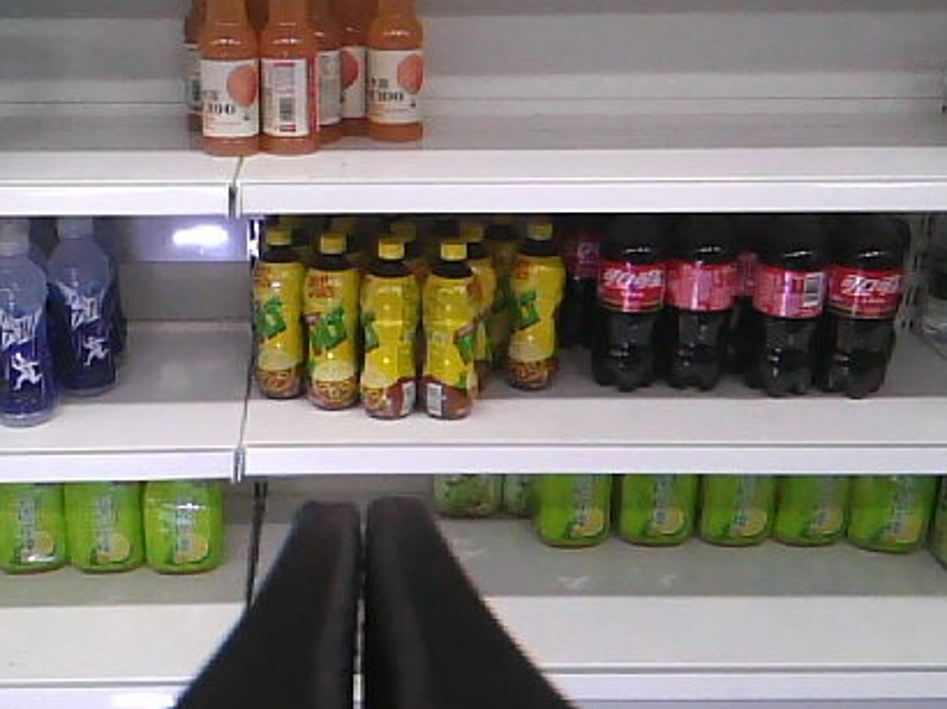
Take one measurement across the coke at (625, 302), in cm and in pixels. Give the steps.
Real size: about 7.4 cm
Endpoints: (596, 300), (660, 306)
Size in the image = sqrt((660 - 596)^2 + (306 - 300)^2) = 64 px
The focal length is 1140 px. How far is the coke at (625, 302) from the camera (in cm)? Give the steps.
Distance from the camera = focal length * real size / size in the image = 1140 * 7.4 / 64 = 131.8 cm
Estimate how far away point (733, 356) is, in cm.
139.1
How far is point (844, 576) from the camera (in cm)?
144.8
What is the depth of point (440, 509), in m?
1.576
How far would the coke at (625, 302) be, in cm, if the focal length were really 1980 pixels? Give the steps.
Distance from the camera = focal length * real size / size in the image = 1980 * 7.4 / 64 = 228.9 cm
